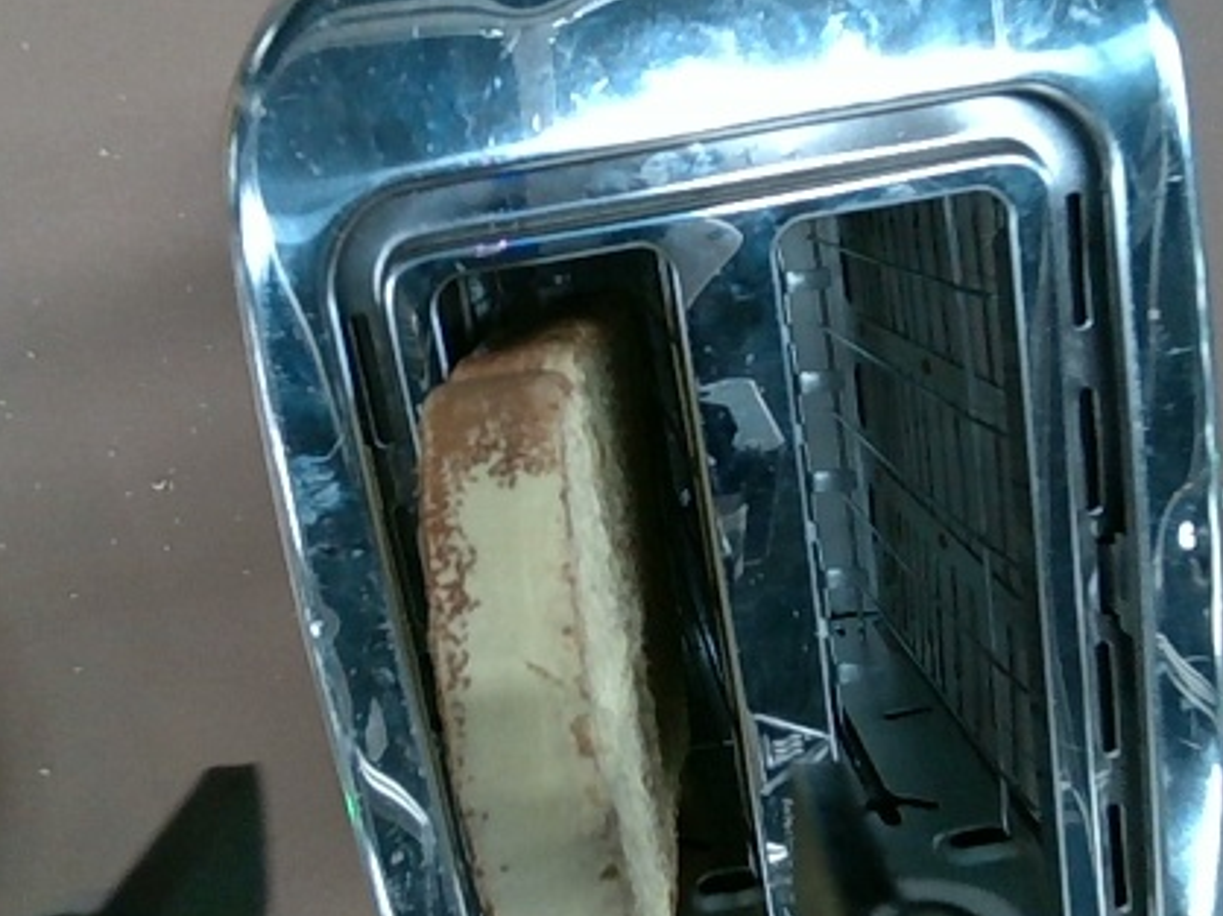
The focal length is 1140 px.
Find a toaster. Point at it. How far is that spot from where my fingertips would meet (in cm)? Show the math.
Where the fingertips would meet: at (526, 803), depth ~ 16.4 cm
Toaster: at (712, 33), depth ~ 16.2 cm
Ahead = object depth - fingertip depth = 16.2 - 16.4 = -0.2 cm
Right of the fingertips ~ 2.7 cm
Down from the fingertips ~ -11.1 cm
Total distance = sqrt(ahead**2 + right**2 + down**2) = sqrt((-0.2)**2 + 2.7**2 + (-11.1)**2) = 11.4 cm
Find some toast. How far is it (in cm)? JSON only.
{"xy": [554, 677], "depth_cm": 13.9}
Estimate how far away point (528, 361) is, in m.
0.159
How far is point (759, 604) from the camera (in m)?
0.183
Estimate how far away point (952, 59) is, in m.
0.164
